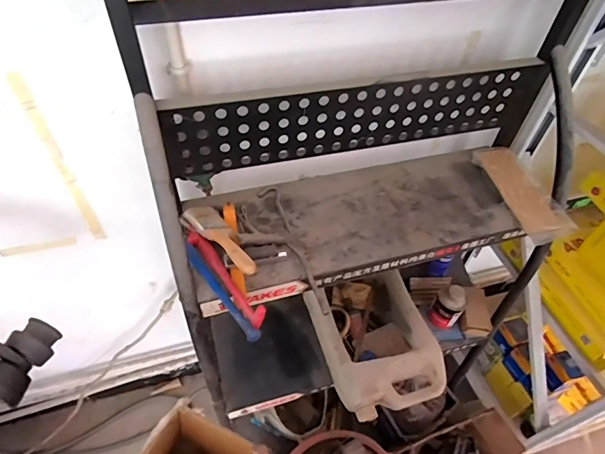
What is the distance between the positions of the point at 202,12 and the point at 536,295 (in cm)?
92.1

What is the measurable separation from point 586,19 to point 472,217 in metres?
0.36

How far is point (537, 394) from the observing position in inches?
40.33

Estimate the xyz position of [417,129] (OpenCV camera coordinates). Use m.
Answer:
(0.207, -0.174, 0.743)

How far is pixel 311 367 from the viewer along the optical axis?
92.7 cm

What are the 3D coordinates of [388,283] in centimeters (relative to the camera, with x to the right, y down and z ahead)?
(21.2, 13.8, 101.8)

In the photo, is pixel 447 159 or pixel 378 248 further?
pixel 447 159

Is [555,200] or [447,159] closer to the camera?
[555,200]

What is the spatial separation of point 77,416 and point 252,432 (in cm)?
55.0

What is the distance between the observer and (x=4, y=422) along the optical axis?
1170 mm

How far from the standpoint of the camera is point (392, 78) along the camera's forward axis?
2.134ft

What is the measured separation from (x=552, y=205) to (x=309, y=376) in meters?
0.59

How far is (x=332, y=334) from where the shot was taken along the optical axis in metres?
0.84

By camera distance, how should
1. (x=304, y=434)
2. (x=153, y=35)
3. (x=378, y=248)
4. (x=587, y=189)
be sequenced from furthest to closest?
1. (x=304, y=434)
2. (x=587, y=189)
3. (x=378, y=248)
4. (x=153, y=35)

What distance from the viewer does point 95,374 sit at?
3.916 feet

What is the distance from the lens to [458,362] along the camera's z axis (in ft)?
4.26

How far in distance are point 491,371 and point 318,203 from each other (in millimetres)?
881

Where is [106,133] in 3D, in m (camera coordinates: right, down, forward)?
(-0.317, -0.151, 0.669)

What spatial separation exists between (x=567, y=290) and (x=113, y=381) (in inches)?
50.20

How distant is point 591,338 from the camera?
872 millimetres

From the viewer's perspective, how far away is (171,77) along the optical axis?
619 millimetres

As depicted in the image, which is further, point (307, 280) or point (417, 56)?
point (417, 56)

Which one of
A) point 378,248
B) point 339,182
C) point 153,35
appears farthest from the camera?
point 339,182
